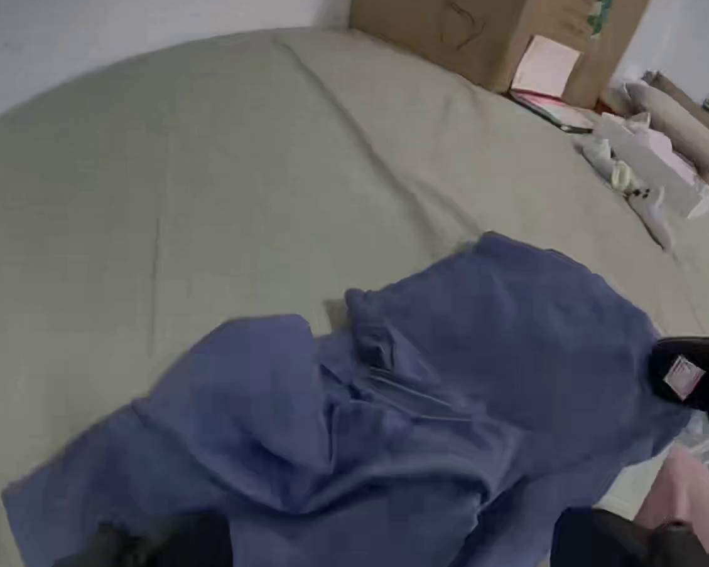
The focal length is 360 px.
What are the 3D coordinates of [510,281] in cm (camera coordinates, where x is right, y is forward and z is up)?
(10.3, 22.3, 0.4)

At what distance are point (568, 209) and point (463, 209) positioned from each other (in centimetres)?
16.0

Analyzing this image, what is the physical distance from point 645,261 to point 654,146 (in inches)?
16.56

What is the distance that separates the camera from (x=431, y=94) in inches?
21.65

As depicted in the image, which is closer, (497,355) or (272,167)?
(497,355)

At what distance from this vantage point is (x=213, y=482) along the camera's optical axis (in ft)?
0.445

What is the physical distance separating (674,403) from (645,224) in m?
0.414

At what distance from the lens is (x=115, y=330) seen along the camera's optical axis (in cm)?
20.7

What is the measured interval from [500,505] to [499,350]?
0.087 meters

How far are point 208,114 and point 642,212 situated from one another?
0.625 metres

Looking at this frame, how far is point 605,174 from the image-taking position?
489 mm

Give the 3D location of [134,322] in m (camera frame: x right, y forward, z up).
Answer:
(-0.148, 0.212, -0.020)

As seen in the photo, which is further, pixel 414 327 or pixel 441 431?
pixel 414 327

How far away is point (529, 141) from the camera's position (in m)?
0.498

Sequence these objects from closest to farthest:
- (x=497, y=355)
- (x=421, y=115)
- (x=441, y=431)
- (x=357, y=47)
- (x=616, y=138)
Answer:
(x=441, y=431)
(x=497, y=355)
(x=421, y=115)
(x=616, y=138)
(x=357, y=47)

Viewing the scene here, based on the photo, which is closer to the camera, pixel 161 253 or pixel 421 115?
pixel 161 253

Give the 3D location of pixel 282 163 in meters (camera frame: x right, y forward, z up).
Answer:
(-0.072, 0.345, 0.121)

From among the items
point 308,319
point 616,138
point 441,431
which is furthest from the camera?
point 616,138

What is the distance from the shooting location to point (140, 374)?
190 mm

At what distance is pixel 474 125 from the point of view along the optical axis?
19.11 inches

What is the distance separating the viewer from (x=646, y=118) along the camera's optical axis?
0.599 metres

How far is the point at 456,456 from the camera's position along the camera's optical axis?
138 millimetres

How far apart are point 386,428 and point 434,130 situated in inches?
16.19
